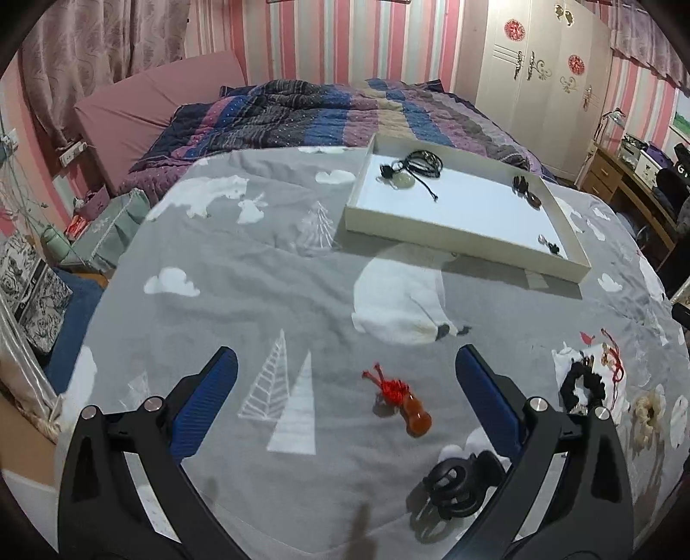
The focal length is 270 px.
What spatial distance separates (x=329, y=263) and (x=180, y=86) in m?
1.983

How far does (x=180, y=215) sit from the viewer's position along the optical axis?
316mm

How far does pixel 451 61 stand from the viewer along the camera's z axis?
75.05 inches

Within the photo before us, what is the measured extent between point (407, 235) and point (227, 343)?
210 mm

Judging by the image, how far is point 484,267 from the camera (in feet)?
0.894

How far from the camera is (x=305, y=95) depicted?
4.469 feet

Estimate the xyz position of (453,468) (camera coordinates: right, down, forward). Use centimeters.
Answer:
(7.0, 12.5, 12.7)

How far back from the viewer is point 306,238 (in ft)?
0.952

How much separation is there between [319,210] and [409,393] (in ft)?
0.767

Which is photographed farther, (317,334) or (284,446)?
(317,334)

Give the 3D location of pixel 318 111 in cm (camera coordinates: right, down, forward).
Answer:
(-14.8, -91.3, 128.9)

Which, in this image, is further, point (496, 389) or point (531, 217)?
point (531, 217)

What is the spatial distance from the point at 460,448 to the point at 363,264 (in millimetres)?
194

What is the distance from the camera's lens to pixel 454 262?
0.903 feet

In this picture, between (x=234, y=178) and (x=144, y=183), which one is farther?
(x=144, y=183)

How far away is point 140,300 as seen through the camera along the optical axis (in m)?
0.226

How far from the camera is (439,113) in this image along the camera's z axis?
4.459ft

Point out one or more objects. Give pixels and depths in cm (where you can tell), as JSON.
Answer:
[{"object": "white wardrobe", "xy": [543, 77]}, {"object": "red-tasselled amber gourd charm", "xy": [411, 409], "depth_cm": 17.5}, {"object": "white tray", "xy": [456, 230], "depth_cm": 25.8}, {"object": "black scrunchie", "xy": [581, 385]}, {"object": "black cord necklace", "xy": [420, 161]}, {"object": "striped quilt", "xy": [345, 112], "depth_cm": 127.2}]
